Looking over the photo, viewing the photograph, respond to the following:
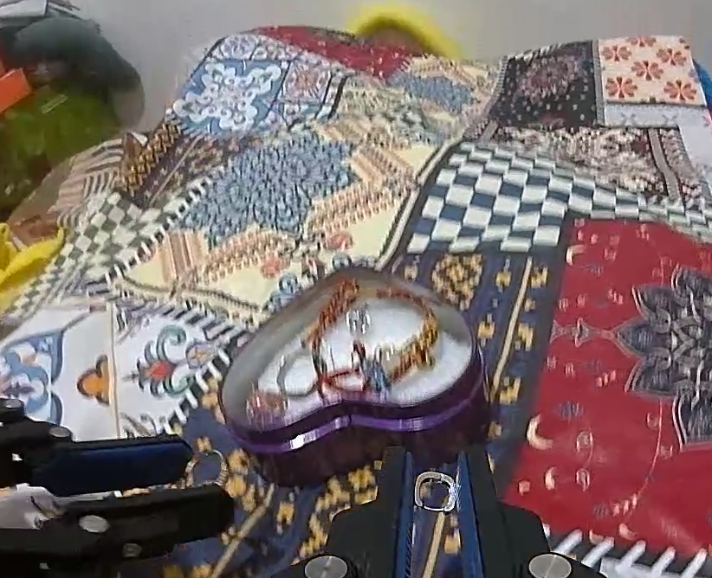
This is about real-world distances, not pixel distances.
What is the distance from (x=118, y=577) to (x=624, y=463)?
7.52 inches

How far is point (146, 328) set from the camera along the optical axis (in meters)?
0.29

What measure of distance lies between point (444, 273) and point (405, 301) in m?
0.05

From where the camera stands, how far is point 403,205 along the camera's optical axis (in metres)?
0.32

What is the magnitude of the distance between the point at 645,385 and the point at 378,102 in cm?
47.7

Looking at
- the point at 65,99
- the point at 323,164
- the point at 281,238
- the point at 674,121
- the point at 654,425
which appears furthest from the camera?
the point at 65,99

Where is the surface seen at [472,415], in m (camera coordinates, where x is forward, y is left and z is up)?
(0.180, -0.040, -0.044)

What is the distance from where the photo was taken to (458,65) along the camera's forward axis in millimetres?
735

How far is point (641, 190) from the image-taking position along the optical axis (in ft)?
1.22

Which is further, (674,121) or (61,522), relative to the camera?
(674,121)

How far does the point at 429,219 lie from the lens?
31.3cm

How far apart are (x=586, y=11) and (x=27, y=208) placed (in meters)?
1.46

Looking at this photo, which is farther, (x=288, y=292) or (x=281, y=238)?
(x=281, y=238)

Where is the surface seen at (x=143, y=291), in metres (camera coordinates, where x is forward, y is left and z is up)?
(0.321, 0.135, 0.001)

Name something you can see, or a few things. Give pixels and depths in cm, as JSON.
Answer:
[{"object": "patchwork bedspread", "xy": [702, 350], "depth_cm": 18.5}, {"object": "cluttered shelf", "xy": [17, 99], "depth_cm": 131.9}]

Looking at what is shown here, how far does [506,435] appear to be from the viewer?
184mm

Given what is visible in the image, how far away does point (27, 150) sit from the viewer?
139.2cm

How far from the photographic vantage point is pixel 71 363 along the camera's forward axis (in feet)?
0.85
